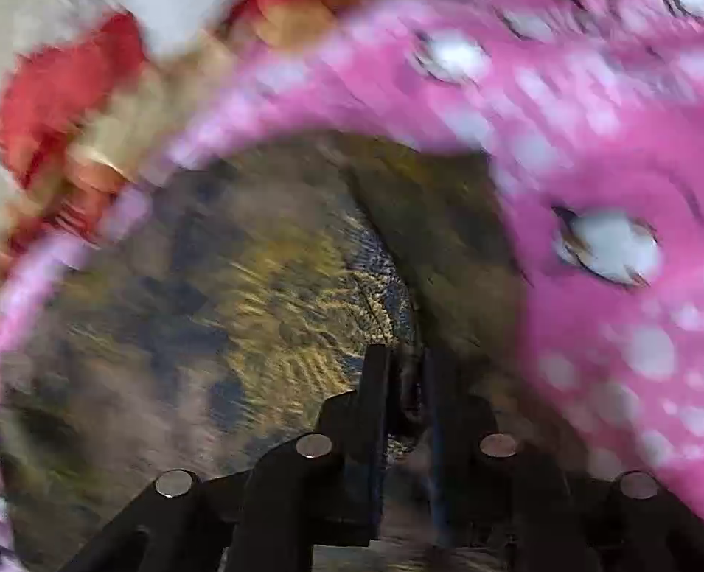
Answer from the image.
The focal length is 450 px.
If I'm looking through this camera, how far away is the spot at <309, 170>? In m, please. Somewhere near 0.202 metres.
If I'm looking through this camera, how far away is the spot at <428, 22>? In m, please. Somewhere near 0.239 metres.
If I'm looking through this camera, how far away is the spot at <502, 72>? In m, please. Somewhere near 0.205 metres.
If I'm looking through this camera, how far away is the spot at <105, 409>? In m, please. Somewhere near 0.252 metres.
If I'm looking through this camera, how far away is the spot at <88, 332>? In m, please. Somewhere near 0.262 metres.
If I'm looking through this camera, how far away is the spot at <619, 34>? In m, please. Somewhere near 0.250 metres.
